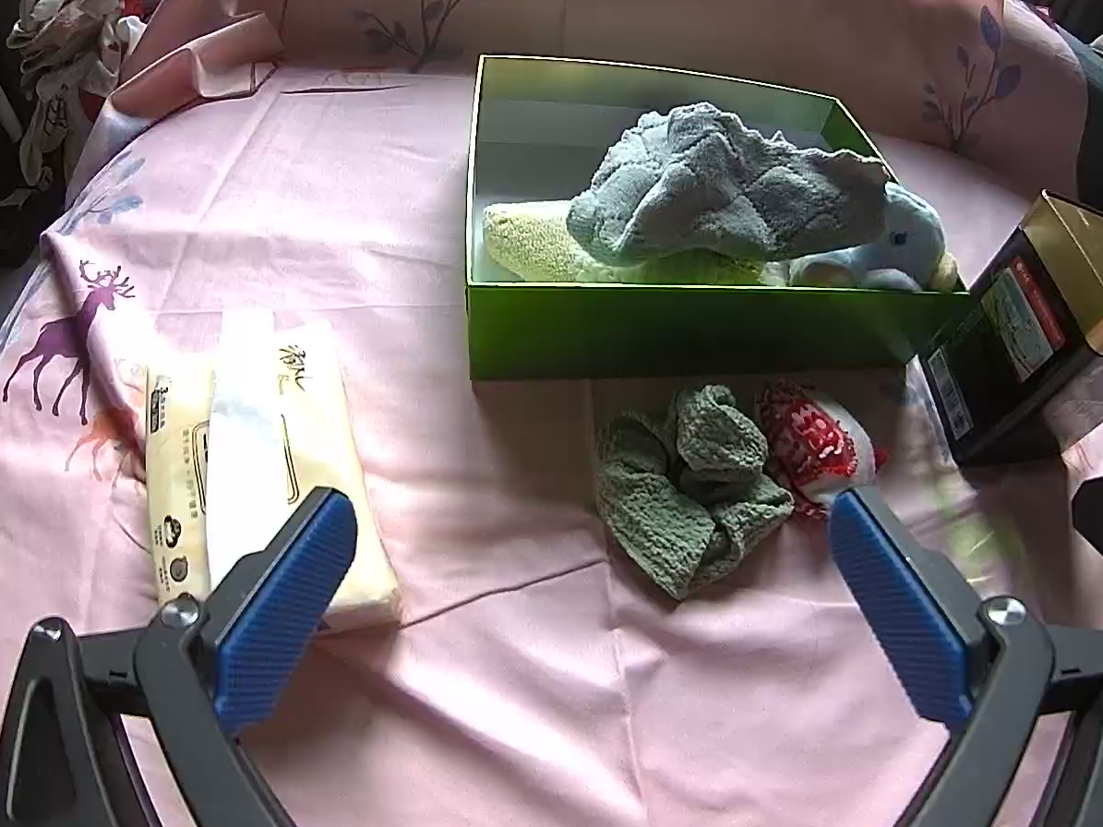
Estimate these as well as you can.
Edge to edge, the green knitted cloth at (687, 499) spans 7.6 centimeters.
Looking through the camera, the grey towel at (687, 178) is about 23.0 centimeters away.
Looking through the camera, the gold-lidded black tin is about 20.7 centimeters away.
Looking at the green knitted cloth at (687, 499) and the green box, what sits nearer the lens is the green knitted cloth.
